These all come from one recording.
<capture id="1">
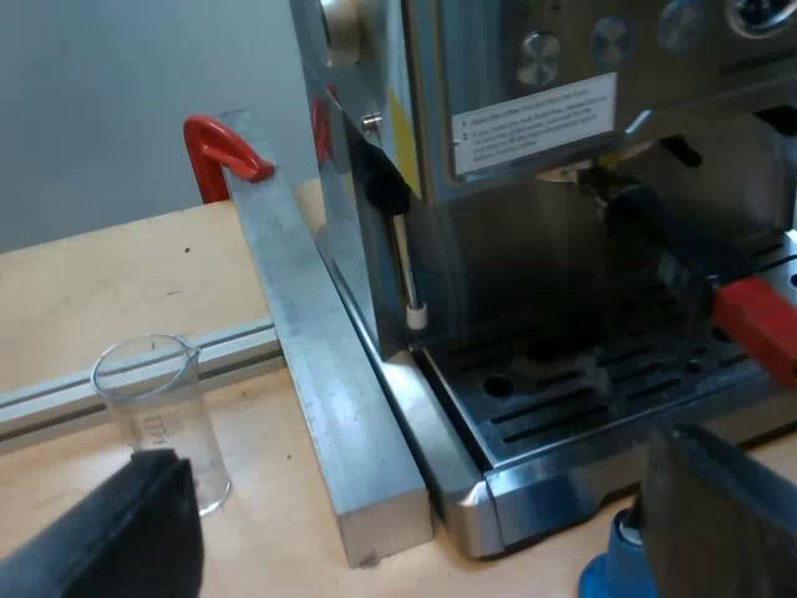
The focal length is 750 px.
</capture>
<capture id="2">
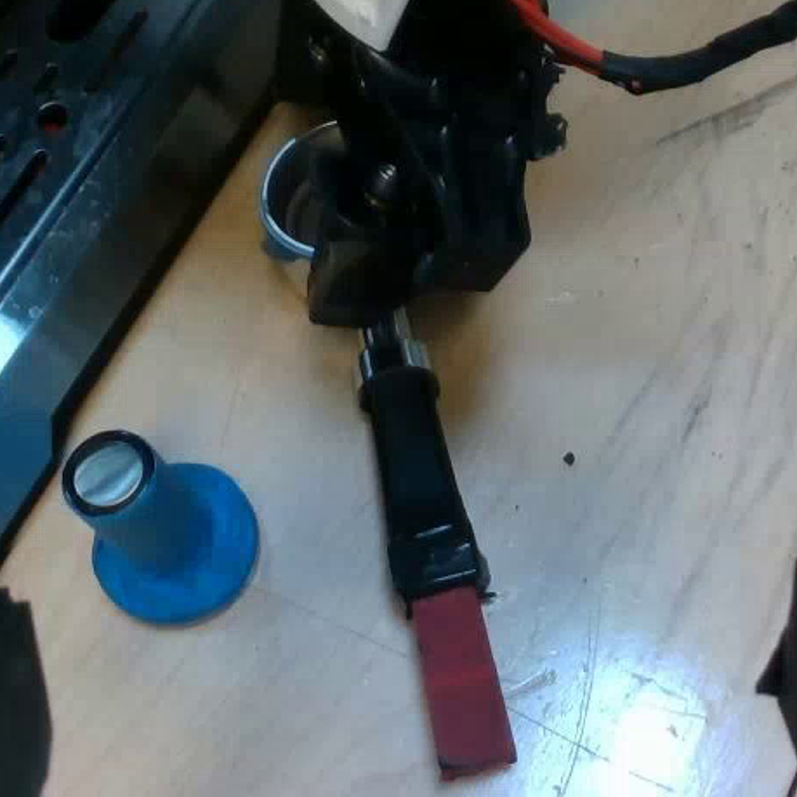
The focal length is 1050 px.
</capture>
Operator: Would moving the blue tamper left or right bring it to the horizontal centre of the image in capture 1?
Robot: Left.
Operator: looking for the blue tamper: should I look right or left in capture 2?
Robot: Left.
